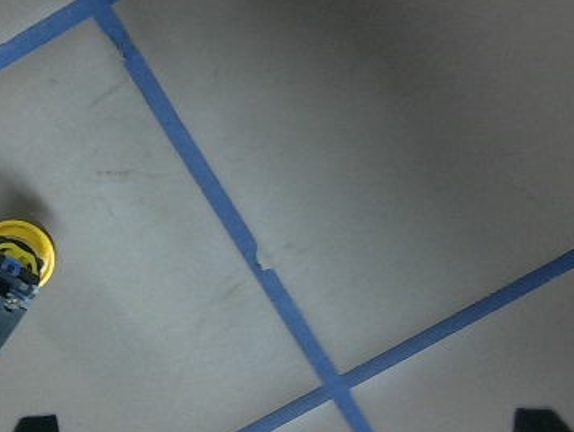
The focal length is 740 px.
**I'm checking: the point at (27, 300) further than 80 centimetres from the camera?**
nope

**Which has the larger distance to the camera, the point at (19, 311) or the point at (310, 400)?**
the point at (310, 400)

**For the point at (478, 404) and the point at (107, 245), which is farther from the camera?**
the point at (478, 404)

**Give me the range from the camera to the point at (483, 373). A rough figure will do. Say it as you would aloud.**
forty centimetres

